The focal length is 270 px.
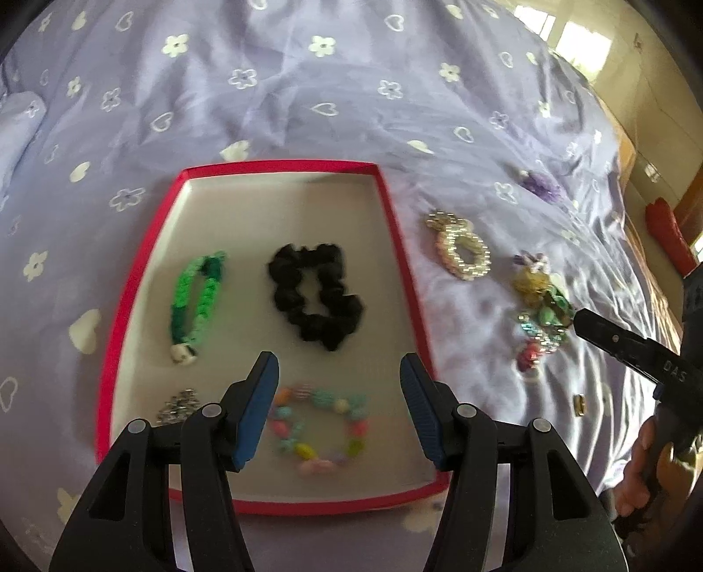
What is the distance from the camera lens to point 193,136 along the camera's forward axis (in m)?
0.28

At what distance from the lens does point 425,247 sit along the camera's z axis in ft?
0.80

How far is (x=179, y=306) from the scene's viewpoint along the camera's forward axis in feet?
0.56

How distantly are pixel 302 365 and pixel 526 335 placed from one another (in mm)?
201

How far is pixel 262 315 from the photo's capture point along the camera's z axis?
188 mm

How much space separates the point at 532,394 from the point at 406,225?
0.20 m

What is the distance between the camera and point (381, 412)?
0.16 metres

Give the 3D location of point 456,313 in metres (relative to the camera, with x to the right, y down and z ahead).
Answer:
(0.097, 0.020, 0.209)

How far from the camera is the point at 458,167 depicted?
1.060 feet

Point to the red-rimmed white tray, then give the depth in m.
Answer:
(395, 229), 0.213 m

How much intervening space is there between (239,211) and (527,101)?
1.988ft

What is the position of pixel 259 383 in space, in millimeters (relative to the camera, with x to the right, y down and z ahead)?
(-28, 34, 91)

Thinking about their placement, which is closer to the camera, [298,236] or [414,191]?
[298,236]

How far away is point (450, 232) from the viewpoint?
0.817 feet

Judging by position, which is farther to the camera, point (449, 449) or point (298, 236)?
point (298, 236)

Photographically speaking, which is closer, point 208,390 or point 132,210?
point 208,390

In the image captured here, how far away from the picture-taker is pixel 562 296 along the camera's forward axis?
237 mm

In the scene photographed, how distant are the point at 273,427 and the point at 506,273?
0.26 metres
